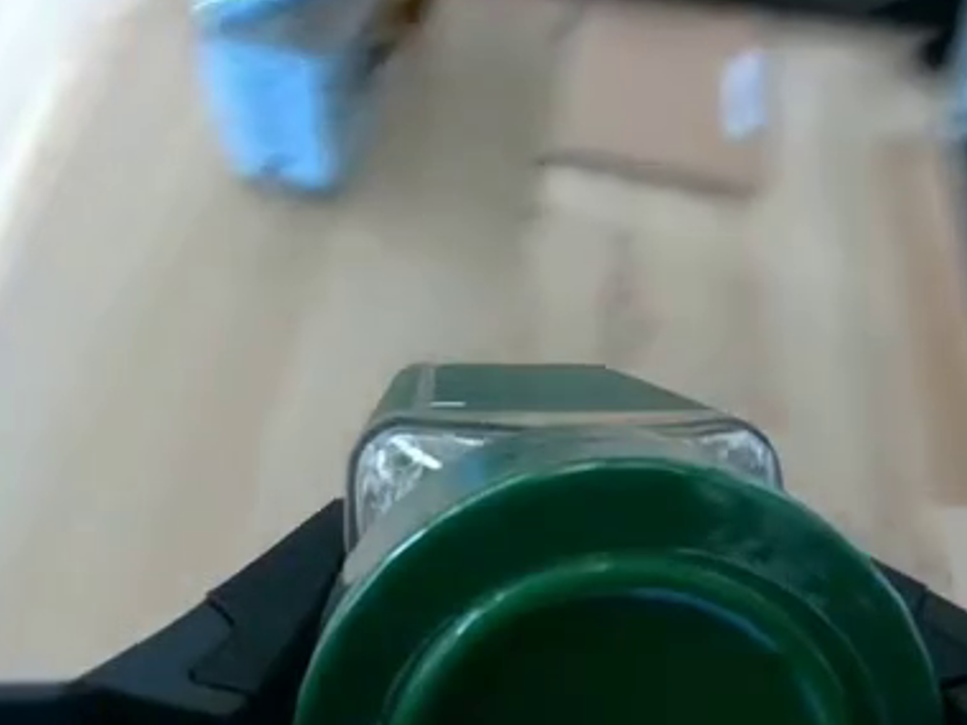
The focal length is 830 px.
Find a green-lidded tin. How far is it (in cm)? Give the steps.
Location: (619, 660)
Opposite edges: (337, 601), (899, 601)
Size in pixels = 899 - 337 = 562 px
True size: about 4.2 cm
Distance from the camera = focal length * true size / size in pixels = 830 * 4.2 / 562 = 6.2 cm
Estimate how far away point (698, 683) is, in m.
0.063
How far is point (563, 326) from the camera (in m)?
0.486
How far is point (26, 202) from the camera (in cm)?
50.7
